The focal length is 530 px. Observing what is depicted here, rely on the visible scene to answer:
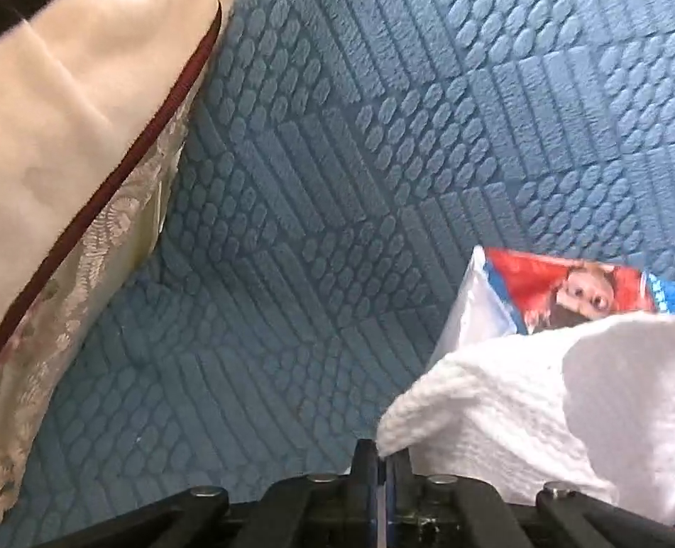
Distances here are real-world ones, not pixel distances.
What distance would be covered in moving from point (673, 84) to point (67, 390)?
1.048ft

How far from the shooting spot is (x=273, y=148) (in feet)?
0.844

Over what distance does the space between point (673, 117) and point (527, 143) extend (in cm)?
7.8

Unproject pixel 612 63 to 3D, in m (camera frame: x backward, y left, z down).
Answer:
(-0.212, -0.125, -0.103)

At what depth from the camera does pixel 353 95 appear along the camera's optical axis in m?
0.244

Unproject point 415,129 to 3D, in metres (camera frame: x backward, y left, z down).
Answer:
(-0.250, -0.037, -0.071)

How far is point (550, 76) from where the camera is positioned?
0.222 m

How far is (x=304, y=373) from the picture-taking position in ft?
0.910

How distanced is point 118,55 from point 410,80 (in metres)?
0.130

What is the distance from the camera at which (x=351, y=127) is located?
25.3cm

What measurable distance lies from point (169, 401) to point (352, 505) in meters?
0.162

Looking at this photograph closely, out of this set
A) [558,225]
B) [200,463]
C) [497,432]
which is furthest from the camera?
[558,225]

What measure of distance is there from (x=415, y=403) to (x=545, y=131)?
6.91 inches

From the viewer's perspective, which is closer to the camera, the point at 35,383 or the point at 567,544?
the point at 567,544

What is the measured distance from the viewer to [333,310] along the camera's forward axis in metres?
0.303

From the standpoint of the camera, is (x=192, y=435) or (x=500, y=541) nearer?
(x=500, y=541)

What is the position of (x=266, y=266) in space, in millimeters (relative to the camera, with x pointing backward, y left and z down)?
(-290, 39, -5)

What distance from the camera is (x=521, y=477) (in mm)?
111

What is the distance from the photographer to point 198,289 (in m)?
0.291

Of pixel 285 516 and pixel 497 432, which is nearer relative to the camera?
pixel 285 516

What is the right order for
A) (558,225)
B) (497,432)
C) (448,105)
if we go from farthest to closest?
1. (558,225)
2. (448,105)
3. (497,432)

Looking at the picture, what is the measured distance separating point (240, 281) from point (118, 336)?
75 mm

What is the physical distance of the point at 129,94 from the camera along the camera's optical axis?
0.183 m
